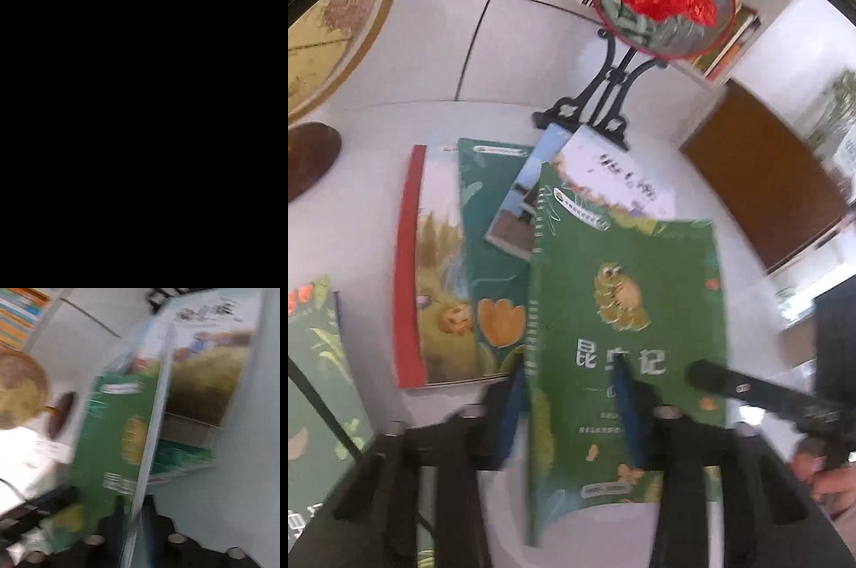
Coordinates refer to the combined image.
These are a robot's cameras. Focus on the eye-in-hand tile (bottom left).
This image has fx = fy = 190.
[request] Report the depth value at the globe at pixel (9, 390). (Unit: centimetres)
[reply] The camera is 30.9 centimetres from the globe at pixel (9, 390).
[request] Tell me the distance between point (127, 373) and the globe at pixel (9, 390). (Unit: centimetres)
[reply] They're about 24.4 centimetres apart.
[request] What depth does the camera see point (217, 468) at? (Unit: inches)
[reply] 5.6 inches from the camera.
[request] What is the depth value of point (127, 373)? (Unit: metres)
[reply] Point (127, 373) sits about 0.252 metres away.
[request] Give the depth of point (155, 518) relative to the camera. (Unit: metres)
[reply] 0.096 metres from the camera.
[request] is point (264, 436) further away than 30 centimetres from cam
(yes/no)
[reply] No.
